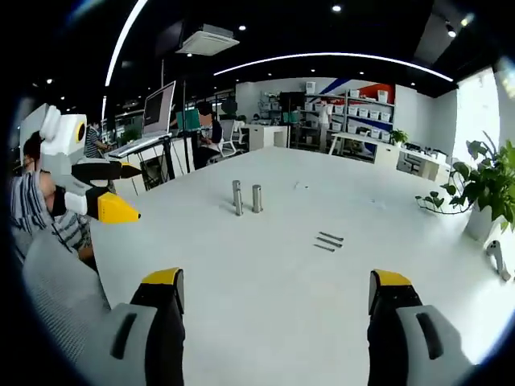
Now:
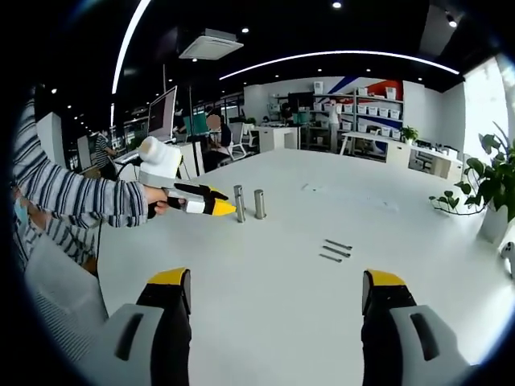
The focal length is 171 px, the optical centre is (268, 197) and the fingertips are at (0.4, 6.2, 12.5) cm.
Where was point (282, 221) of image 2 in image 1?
[278, 215]
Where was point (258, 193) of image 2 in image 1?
[256, 188]
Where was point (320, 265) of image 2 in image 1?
[314, 256]
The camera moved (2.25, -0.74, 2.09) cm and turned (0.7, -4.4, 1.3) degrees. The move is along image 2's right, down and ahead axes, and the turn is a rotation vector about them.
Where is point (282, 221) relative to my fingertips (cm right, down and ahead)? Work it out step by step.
In image 1: (278, 215)
Lens distortion: too large to triangulate
Estimated depth ≈ 36.6 cm
Right of the camera ≈ 3.2 cm
Down from the camera ≈ 5.3 cm
From the fingertips = (right, down, depth) - fingertips = (3.2, 5.3, 36.6) - (0.4, 6.2, 12.5) = (2.8, -0.9, 24.1) cm
Is that point where the fingertips would close? no
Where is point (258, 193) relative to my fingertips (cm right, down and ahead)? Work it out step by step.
In image 1: (256, 188)
Lens distortion: small
With the camera's turn undone = (256, 188) rotated by (-0.7, 4.4, -1.3) degrees = (269, 190)
Shift in x = 269 - 258 = 11 px
Pixels from centre = 269 - 268 = 1 px
Depth = (focal length * move right - pixels from centre * move ahead) / shift = (171 * 2.25 - 1 * 2.09) / 11 = (384.75 - 2.09) / 11 = 382.66 / 11 = 34.8 cm
Right of the camera = (x - centre x) * depth / focal length = (258 - 268) * 34.8 / 171 = -2.0 cm
Down from the camera = (y - centre y) * depth / focal length = (193 - 197) * 34.8 / 171 = -0.8 cm
From the fingertips = (right, down, depth) - fingertips = (-2.0, -0.8, 34.8) - (0.4, 6.2, 12.5) = (-2.4, -7.0, 22.3) cm
Is that point where the fingertips would close? no
